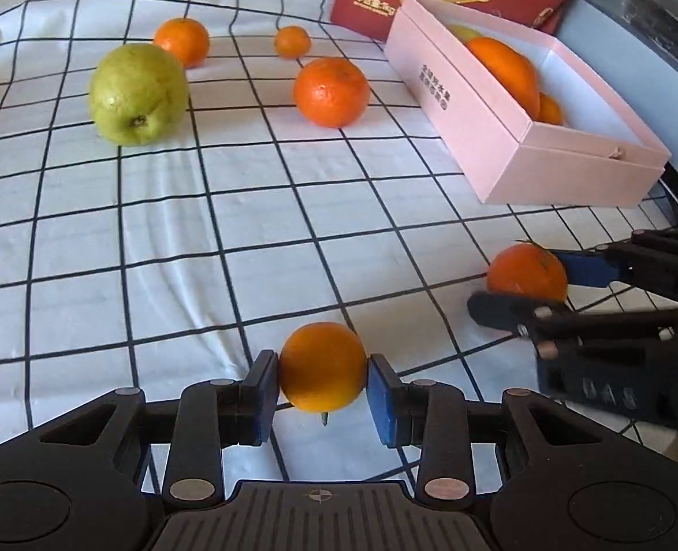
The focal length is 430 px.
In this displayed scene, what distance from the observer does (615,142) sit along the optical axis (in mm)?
250

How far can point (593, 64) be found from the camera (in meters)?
0.397

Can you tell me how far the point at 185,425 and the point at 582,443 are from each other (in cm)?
8.0

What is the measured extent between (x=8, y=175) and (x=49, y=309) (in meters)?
0.102

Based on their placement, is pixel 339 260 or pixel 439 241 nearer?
pixel 339 260

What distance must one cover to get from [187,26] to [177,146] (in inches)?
4.30

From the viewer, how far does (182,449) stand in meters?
0.071

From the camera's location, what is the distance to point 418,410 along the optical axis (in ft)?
0.334

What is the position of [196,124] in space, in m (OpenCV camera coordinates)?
(-0.089, -0.094, 0.249)

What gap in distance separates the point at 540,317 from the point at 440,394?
83 millimetres

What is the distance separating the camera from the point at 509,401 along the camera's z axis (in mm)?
89

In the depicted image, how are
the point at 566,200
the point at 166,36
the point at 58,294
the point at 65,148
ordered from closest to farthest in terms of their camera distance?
1. the point at 58,294
2. the point at 65,148
3. the point at 166,36
4. the point at 566,200

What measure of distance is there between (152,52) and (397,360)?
20.1 centimetres

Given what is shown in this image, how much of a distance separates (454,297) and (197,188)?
14.7cm

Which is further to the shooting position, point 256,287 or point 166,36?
point 166,36

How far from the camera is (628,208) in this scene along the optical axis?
1.091 ft

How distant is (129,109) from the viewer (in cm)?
18.9

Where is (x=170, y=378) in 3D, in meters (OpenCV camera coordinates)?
(-0.066, 0.041, 0.158)

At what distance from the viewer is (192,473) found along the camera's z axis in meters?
0.065

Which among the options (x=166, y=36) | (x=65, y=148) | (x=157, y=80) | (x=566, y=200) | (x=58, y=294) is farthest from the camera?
(x=566, y=200)

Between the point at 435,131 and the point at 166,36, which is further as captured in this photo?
the point at 435,131

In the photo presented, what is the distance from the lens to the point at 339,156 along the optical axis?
0.854 ft

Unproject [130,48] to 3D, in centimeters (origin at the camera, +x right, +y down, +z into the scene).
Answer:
(-11.2, -12.2, 19.0)
